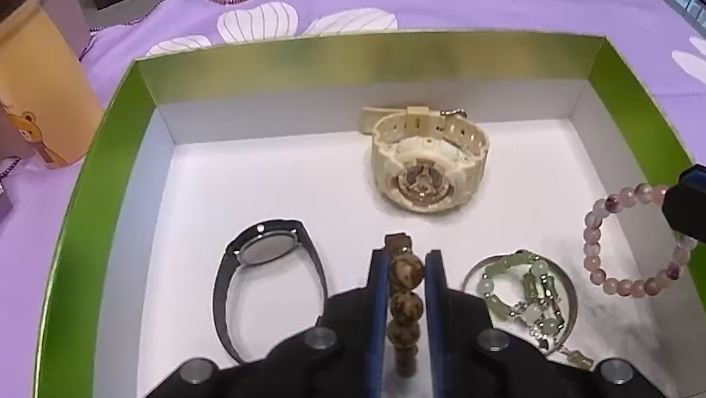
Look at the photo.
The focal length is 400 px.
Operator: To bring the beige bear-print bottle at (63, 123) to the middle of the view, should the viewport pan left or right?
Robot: left
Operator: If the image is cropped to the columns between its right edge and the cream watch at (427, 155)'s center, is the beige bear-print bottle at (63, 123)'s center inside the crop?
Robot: no
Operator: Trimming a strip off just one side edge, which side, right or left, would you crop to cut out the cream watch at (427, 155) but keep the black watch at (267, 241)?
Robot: right
